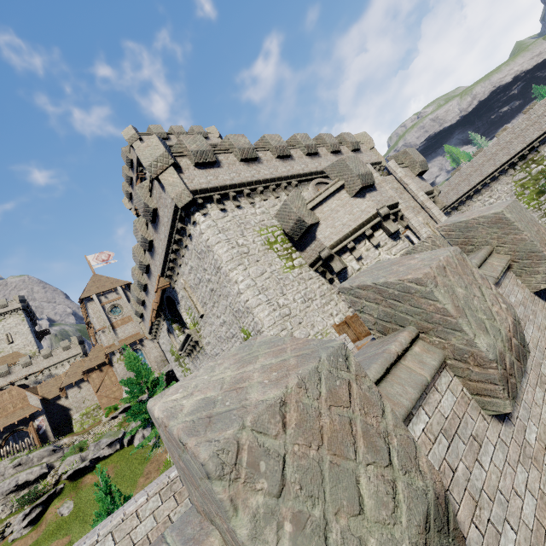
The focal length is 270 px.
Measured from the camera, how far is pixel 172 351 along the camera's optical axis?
25.1 metres

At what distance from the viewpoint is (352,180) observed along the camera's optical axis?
1325 centimetres

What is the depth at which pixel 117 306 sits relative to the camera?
134 feet

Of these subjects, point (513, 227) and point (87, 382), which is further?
point (87, 382)

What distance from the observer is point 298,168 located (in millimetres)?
18656

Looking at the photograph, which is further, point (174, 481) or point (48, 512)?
point (48, 512)

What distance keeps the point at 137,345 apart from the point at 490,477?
43.1 meters

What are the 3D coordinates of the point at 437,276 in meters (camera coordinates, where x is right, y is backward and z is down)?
(2.04, -3.39, 0.05)

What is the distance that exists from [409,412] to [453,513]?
80 centimetres

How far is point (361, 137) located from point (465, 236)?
23183mm

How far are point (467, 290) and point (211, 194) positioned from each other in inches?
499

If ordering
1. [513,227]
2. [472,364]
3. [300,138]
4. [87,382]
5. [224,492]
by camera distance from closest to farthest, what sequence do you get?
[224,492] < [472,364] < [513,227] < [300,138] < [87,382]

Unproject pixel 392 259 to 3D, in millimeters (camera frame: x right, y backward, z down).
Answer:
(2091, -4762, -231)

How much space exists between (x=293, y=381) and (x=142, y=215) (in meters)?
16.8

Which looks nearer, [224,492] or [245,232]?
[224,492]

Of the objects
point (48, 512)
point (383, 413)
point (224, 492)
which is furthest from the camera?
point (48, 512)

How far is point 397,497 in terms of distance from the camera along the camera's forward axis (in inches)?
69.9

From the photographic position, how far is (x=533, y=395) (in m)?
3.85

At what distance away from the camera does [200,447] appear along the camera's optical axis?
5.06ft

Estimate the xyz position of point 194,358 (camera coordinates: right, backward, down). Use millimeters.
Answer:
(-5969, -20875, 6556)

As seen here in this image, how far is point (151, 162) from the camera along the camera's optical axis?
527 inches

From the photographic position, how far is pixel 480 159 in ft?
104

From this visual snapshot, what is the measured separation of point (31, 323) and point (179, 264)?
6450 cm
